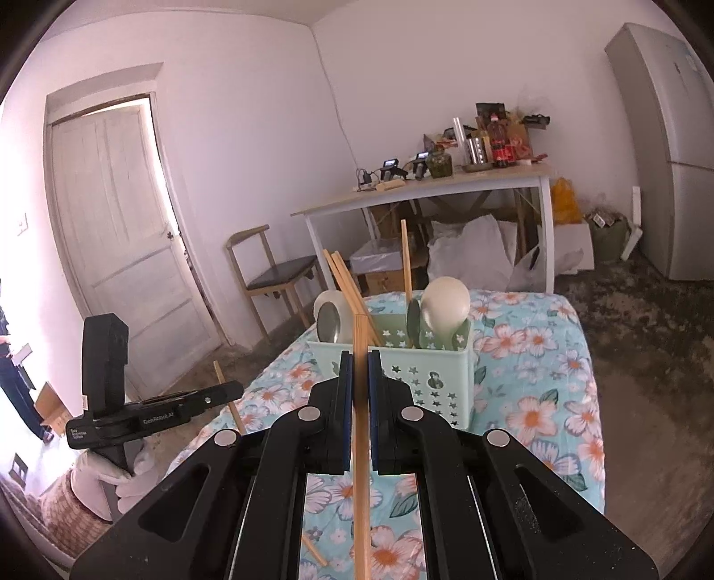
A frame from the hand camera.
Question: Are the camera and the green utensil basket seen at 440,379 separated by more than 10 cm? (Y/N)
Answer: Y

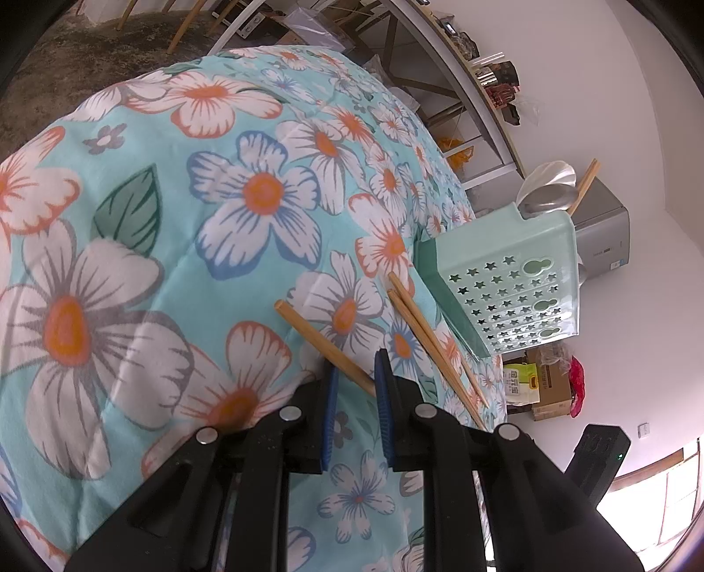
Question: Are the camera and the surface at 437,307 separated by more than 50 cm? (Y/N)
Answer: N

